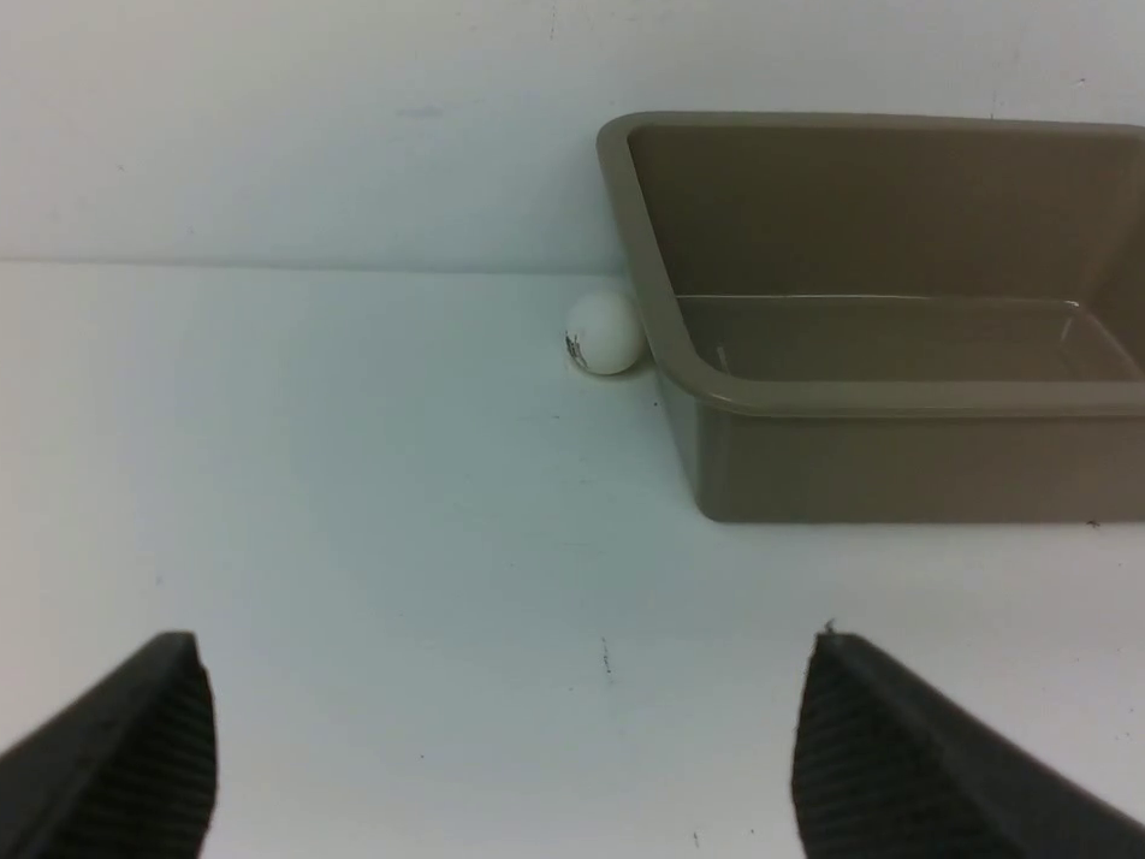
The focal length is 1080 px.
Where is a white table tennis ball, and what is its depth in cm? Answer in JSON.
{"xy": [603, 315], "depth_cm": 50.8}
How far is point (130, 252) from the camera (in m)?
0.576
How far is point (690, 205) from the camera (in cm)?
55.0
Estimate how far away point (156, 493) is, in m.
0.450
